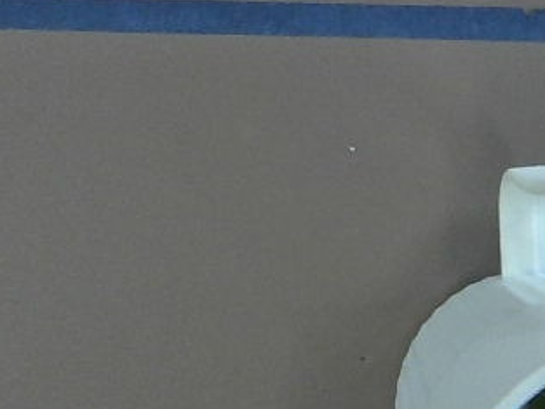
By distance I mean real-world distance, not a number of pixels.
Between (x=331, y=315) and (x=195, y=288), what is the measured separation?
0.131 feet

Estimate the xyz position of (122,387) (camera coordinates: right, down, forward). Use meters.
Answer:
(-0.042, 0.052, 0.243)

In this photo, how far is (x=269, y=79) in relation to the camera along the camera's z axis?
0.235 m

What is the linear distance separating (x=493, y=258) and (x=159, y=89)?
0.109 meters

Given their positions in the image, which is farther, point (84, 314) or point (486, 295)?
point (84, 314)

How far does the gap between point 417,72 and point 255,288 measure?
78 millimetres

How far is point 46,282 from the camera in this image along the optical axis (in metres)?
0.243

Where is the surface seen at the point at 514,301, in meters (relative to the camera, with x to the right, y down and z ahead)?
(0.059, 0.024, 0.197)

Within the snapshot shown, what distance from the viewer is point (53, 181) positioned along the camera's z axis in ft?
0.792

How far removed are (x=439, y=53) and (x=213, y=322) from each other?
0.335 feet

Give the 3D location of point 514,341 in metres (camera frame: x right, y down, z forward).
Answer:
(0.052, 0.030, 0.175)

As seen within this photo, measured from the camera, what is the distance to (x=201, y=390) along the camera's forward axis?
242 mm

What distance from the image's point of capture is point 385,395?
9.35 inches

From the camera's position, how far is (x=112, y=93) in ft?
0.783

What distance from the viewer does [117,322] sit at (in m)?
0.242

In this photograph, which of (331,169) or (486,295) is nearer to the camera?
(486,295)

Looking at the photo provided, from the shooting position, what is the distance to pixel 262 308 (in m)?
0.239

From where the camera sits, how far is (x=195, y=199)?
9.39 inches

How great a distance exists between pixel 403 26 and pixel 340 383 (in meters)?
0.105

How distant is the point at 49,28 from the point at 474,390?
0.510 ft
